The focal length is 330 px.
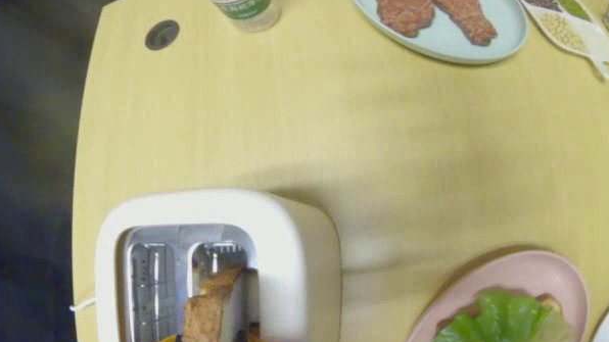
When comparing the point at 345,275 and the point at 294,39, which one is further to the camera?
the point at 294,39

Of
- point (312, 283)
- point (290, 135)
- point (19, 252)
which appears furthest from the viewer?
point (19, 252)

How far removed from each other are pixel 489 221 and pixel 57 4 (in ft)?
2.578

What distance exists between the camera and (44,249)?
19.41 inches

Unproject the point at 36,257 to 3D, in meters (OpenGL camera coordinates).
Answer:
(-0.510, -0.183, -0.473)

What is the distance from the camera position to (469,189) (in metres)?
0.281

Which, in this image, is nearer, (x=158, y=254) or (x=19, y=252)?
(x=158, y=254)

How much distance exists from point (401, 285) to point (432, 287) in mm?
30

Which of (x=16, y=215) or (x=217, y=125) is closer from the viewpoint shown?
(x=217, y=125)

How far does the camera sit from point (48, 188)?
0.506 meters

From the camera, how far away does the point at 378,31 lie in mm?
337

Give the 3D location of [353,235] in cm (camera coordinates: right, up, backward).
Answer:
(4.5, -6.4, -29.3)

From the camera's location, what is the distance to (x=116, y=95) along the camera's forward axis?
0.392 meters

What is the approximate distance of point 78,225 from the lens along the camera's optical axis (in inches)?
14.00

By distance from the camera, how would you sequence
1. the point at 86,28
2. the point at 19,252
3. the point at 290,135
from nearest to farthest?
the point at 290,135 < the point at 19,252 < the point at 86,28

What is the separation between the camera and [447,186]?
0.938ft

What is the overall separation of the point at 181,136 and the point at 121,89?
142 mm

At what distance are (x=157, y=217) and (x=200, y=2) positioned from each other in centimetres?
40.2

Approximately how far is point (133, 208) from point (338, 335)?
0.210m

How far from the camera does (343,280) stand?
0.283 meters

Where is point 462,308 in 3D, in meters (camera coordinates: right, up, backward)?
(0.148, -0.128, -0.250)

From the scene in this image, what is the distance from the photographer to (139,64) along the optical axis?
15.61 inches

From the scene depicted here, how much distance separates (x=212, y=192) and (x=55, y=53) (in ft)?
2.002
